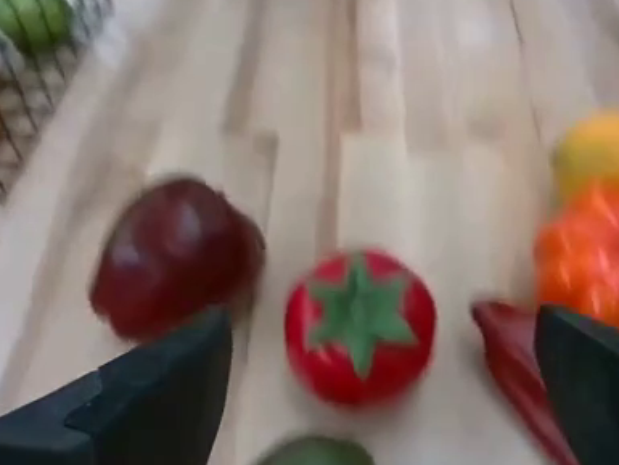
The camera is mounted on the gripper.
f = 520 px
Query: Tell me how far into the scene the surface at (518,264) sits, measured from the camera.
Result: About 28.2 cm from the camera.
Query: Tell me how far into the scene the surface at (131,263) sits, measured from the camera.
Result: About 23.7 cm from the camera.
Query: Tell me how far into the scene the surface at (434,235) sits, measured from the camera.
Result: About 30.0 cm from the camera.
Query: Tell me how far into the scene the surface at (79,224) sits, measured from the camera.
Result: About 33.9 cm from the camera.
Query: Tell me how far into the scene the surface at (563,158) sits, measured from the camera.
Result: About 27.5 cm from the camera.
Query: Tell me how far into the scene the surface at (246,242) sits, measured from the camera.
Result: About 25.1 cm from the camera.
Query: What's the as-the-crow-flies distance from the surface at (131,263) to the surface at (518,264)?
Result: The distance is about 20.0 cm.
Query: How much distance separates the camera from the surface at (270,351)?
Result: Close to 27.1 cm.
